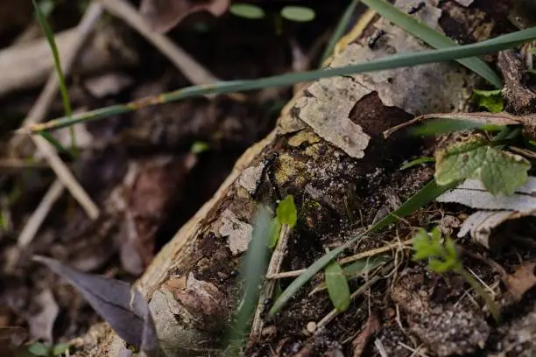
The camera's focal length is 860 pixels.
[request] The green sprout at <447, 262> vs the brown dead leaf at <149, 206>, which is nearer the lens? Answer in a sentence.
[reply] Depth-wise, of the green sprout at <447, 262> and the brown dead leaf at <149, 206>, the nearer is the green sprout.
[request] Looking at the dead leaf at <44, 317>, how wide is it? Answer in a sentence.
[reply] The width across the dead leaf at <44, 317> works out to 0.8 centimetres.
[request] From the camera's point of view, is the small green seedling at <482, 166> or the dead leaf at <44, 317> farther away? Answer in a sentence.
[reply] Checking the dead leaf at <44, 317> against the small green seedling at <482, 166>, the farther from the camera turns out to be the dead leaf.
